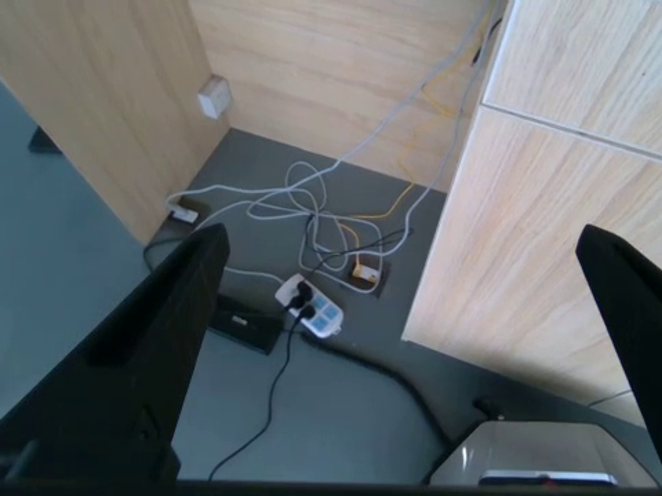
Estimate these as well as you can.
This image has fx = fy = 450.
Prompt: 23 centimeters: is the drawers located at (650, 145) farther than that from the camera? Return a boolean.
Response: true

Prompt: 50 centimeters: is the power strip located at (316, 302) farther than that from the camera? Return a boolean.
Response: true

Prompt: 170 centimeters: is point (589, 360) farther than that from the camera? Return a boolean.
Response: false

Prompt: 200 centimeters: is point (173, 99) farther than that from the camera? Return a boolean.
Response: false

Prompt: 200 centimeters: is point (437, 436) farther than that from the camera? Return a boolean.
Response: false

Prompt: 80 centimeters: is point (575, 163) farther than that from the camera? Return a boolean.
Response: false

